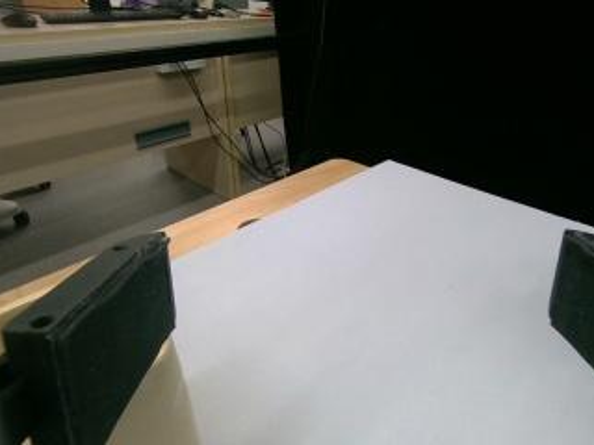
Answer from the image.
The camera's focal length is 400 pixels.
Tell me if the cup @ (160, 408) is nearer to the camera than 0.3m. Write 1 for yes and 0 for no.
1

Is the spot at pixel (296, 345) nearer the camera than the spot at pixel (58, 208), or is it the reverse? Answer in a sentence.
It's the spot at pixel (296, 345).

Can you tell how far the spot at pixel (90, 41) is from the camera? Answer in a sentence.
The spot at pixel (90, 41) sits about 1.10m away.

Is it the spot at pixel (160, 114) or the spot at pixel (197, 154) that's closer to the camera? Answer in a sentence.
The spot at pixel (160, 114) is nearer.

